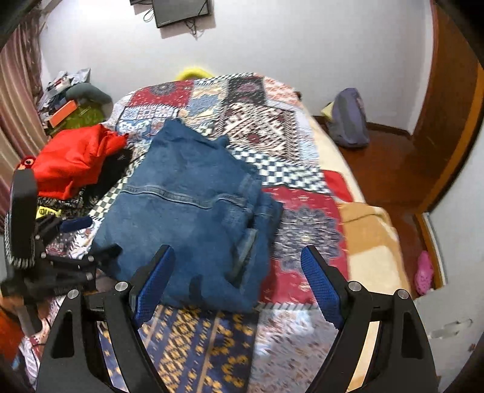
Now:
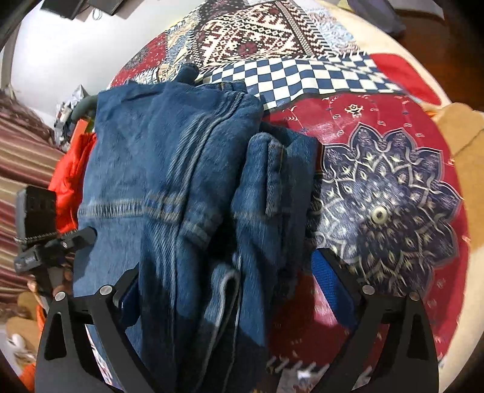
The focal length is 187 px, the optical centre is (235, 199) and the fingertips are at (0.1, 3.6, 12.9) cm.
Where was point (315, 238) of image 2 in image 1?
[275, 244]
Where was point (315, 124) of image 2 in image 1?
[283, 199]
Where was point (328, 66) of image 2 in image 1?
[297, 172]
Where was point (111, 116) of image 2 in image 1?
[177, 141]
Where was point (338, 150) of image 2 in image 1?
[291, 212]
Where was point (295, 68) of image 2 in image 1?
[282, 169]
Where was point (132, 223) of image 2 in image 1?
[186, 208]
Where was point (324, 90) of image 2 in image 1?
[292, 185]
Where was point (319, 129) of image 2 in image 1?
[284, 201]
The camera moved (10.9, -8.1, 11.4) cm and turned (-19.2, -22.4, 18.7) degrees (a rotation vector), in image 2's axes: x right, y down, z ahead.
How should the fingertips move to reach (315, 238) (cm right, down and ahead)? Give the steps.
Same point in image 1: (275, 244)
Lens distortion: small
Corrected for the turn = (275, 244) rotated by (19.2, 22.4, -18.7) degrees = (366, 152)
Disparity in y = 152 - 238 = -86 px
Pixels from centre = 152 - 199 = -47 px
Depth = (focal length · move down - pixels from centre · move ahead) / disparity = (187 · (-8.1) - (-47) · 11.4) / (-86) = (-1514.7 - (-535.8)) / (-86) = -978.9 / (-86) = 11.4 cm
Right of the camera ≈ 5.2 cm
Down from the camera ≈ 2.6 cm
From the fingertips = (right, down, depth) - fingertips = (5.2, 2.6, 11.4) - (0.1, 3.6, 12.9) = (5.1, -1.0, -1.5) cm
Would the fingertips close on that exact spot? no
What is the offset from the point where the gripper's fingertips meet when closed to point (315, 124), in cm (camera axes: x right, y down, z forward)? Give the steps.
Same point in image 1: (283, 199)
Lens distortion: too large to triangulate
Estimated depth ≈ 12.0 cm
Right of the camera ≈ 5.8 cm
Down from the camera ≈ -5.5 cm
From the fingertips = (right, down, depth) - fingertips = (5.8, -5.5, 12.0) - (0.1, 3.6, 12.9) = (5.7, -9.1, -0.9) cm
Would the fingertips close on that exact spot? no
